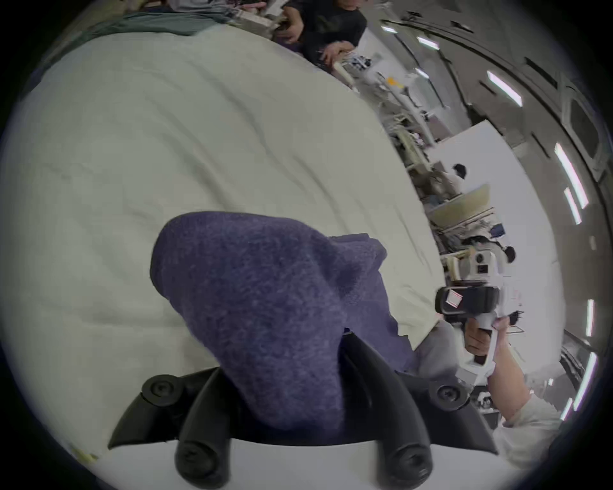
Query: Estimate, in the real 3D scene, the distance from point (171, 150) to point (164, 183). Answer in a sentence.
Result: Point (164, 183) lies at a distance from point (171, 150) of about 4.4 cm.
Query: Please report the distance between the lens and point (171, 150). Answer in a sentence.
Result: The distance between the lens and point (171, 150) is 14.4 cm.
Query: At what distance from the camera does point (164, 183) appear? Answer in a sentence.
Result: From where the picture was taken, point (164, 183) is about 13.6 cm away.
